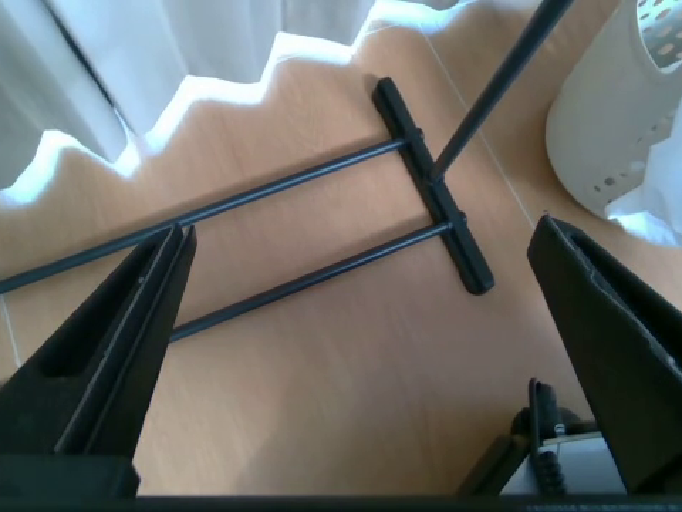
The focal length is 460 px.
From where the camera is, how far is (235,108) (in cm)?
83.3

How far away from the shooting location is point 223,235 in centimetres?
76.5

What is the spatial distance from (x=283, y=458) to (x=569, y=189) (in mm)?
656

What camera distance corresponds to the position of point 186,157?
0.798 meters

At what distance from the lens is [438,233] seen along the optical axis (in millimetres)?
797

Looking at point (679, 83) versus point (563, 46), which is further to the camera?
point (563, 46)

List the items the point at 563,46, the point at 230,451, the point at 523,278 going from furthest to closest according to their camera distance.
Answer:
1. the point at 563,46
2. the point at 523,278
3. the point at 230,451

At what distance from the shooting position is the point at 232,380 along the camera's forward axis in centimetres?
70.2

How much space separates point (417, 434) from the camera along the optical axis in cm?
70.4

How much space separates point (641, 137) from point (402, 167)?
35.4 cm

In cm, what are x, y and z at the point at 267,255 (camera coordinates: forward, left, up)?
(76.3, 12.1, 0.1)

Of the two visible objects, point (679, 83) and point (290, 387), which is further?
point (290, 387)

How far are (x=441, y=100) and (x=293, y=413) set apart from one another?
0.615m

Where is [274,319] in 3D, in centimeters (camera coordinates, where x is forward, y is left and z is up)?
(73.5, 10.5, -10.0)

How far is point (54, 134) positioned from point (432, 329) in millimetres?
717

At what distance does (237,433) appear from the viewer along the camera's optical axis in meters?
0.681

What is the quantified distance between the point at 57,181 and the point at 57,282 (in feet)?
0.573

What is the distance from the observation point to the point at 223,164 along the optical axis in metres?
0.801

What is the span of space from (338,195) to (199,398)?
396mm

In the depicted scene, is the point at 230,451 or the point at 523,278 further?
the point at 523,278

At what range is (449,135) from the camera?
2.816ft

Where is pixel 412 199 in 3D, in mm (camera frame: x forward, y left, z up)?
(815, -124, 98)

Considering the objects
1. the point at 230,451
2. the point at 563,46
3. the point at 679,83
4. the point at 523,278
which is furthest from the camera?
the point at 563,46
